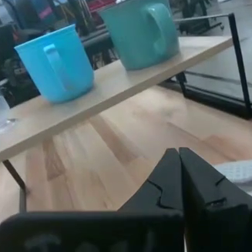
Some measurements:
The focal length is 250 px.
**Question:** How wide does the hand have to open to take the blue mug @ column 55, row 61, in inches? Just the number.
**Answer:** 3.2

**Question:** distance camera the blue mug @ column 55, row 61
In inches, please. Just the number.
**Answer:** 12.2

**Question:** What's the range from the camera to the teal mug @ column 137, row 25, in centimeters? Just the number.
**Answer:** 34.2

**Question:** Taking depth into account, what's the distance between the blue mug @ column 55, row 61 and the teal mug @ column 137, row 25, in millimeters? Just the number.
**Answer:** 119

